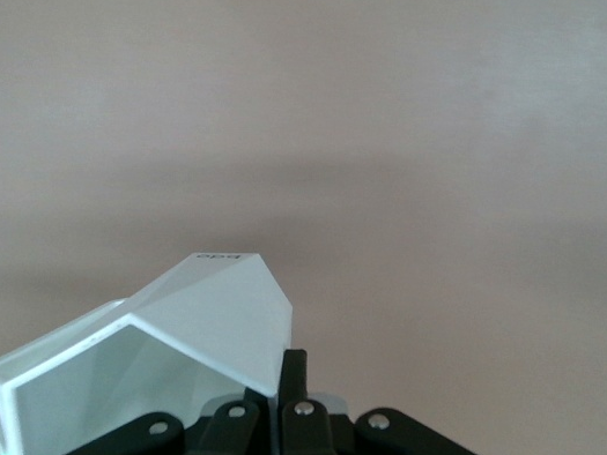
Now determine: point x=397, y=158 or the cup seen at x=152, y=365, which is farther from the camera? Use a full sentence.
Between point x=397, y=158 and the cup seen at x=152, y=365, the greater distance from the camera belongs to point x=397, y=158.
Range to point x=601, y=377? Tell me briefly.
Point x=601, y=377 sits 449 mm from the camera.
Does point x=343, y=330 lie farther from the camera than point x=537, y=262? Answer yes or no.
Yes
